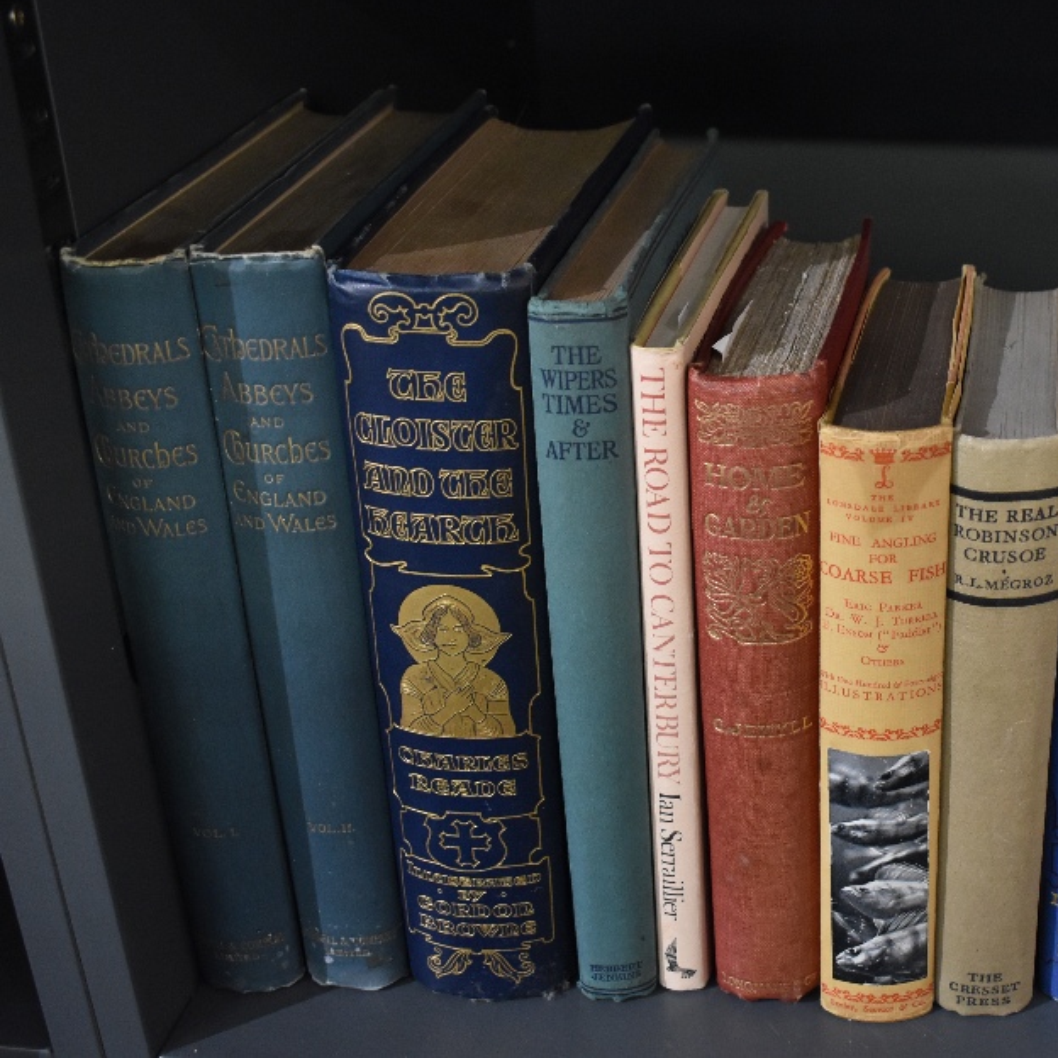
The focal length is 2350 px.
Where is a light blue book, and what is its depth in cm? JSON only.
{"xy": [604, 550], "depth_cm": 82.3}
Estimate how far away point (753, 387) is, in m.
0.80
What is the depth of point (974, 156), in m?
1.07
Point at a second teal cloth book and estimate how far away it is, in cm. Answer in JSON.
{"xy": [312, 528], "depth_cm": 83.6}
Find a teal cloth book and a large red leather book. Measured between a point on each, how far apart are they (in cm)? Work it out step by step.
Teal cloth book: pixel (185, 550), depth ≈ 83.7 cm
Large red leather book: pixel (763, 643), depth ≈ 83.1 cm
Difference across the image ≈ 20.8 cm
Depth difference = 83.7 - 83.1 = 0.6 cm
Total distance = sqrt(difference across the image^2 + depth difference^2) = sqrt(20.8^2 + 0.6^2) = 20.8 cm
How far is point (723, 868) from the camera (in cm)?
87.6
